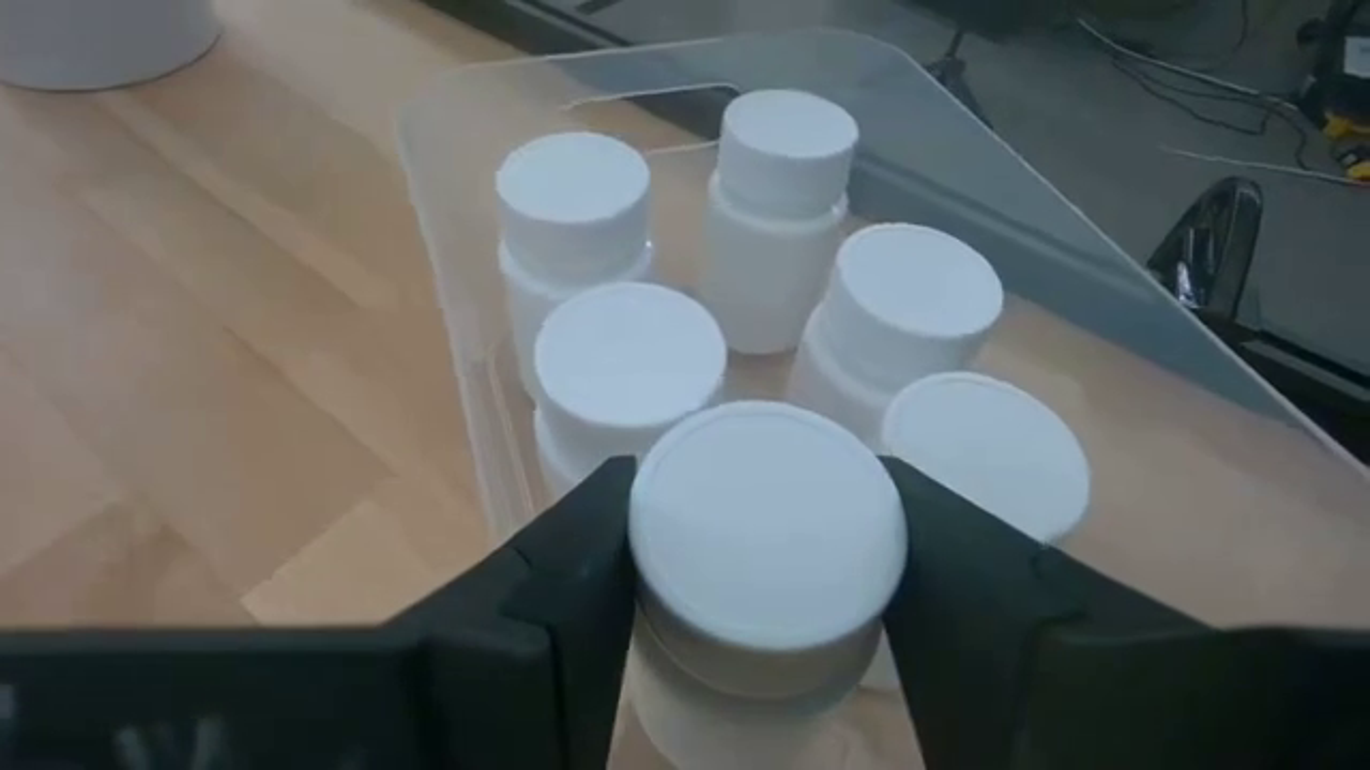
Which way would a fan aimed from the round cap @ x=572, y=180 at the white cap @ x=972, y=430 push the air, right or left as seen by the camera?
right
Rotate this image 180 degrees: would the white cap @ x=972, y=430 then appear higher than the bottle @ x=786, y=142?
yes
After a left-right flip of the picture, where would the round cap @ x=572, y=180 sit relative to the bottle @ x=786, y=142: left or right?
right
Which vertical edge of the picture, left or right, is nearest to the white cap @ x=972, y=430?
right
